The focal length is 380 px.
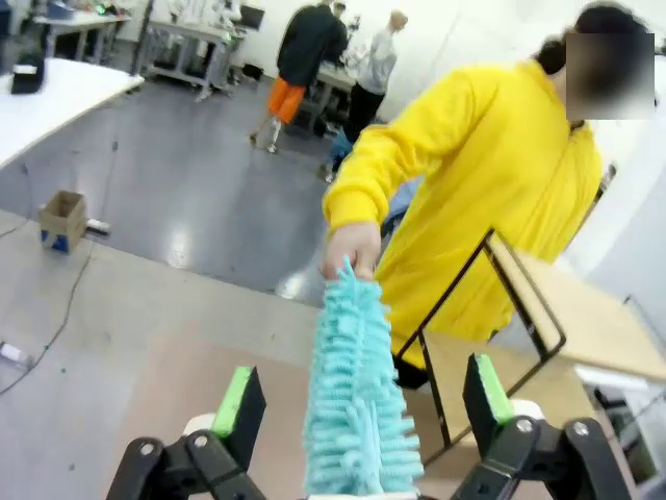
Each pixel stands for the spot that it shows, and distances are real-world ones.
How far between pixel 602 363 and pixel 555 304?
3.82 inches

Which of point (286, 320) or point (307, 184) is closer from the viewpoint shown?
point (286, 320)

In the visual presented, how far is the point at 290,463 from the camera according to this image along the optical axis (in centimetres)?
48.2

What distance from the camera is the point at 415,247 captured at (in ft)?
2.45

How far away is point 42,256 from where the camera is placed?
1527 millimetres

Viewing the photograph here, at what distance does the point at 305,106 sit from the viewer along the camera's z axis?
13.580 feet

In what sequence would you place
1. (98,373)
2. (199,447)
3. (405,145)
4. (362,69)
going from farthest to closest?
1. (362,69)
2. (98,373)
3. (405,145)
4. (199,447)

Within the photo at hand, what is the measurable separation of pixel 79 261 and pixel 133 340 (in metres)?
0.57

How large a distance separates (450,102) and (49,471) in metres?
1.58

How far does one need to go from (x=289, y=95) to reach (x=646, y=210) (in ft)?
9.57

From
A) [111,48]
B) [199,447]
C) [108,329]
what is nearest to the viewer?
[199,447]

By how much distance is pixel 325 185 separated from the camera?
3.37m

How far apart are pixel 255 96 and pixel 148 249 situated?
3661mm

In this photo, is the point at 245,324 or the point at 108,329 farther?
the point at 245,324

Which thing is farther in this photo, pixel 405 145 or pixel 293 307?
pixel 293 307

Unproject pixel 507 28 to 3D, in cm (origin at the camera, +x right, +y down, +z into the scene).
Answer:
(273.3, -357.1, 473.5)

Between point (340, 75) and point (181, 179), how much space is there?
7.357 feet

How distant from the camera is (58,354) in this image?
1230 millimetres

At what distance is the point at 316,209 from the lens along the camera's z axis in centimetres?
295.2

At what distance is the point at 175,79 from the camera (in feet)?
14.19

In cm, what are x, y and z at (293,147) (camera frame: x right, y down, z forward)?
(-41.2, -113.0, 381.3)

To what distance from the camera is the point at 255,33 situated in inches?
192.18

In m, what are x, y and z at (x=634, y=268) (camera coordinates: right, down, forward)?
(1.798, 0.073, 1.746)
